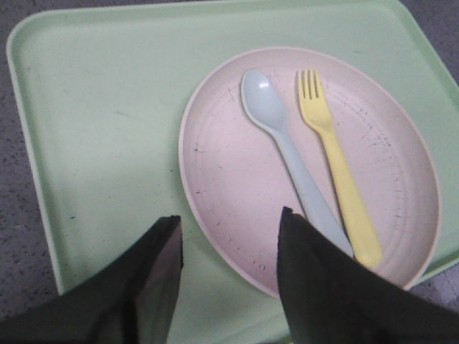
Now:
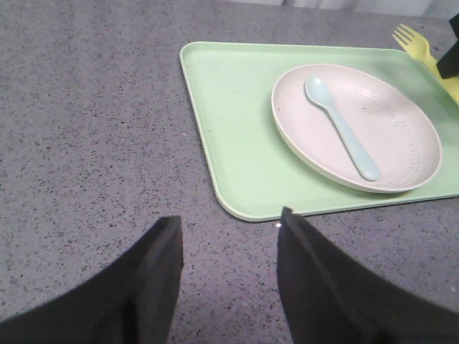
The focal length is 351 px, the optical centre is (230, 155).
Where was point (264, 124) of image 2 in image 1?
[173, 180]
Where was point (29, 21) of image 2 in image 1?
out of view
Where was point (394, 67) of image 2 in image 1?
[373, 24]
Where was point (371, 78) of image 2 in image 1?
[343, 67]
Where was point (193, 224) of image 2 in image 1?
out of view
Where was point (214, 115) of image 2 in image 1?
[80, 178]
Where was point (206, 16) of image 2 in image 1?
out of view
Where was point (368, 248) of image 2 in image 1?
out of view
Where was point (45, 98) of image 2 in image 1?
out of view
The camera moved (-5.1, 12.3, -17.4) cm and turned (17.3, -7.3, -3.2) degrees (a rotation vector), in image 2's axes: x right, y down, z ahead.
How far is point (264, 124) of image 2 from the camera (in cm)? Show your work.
In image 1: (173, 180)
Lens distortion: small
Without the rotation = (173, 180) rotated by (-17.3, 7.3, 3.2) degrees = (212, 289)
Parallax in y = 289 - 124 = 165 px
Pixels from centre = 289 - 155 = 134 px
Depth = (focal length * move down - pixels from centre * move ahead) / parallax = (351 * 12.3 - 134 * (-17.4)) / 165 = (4317.3 - (-2331.6)) / 165 = 6648.9 / 165 = 40.3 cm
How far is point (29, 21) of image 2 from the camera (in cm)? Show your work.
In image 1: out of view, so can't triangulate
Estimated depth: about 43.8 cm
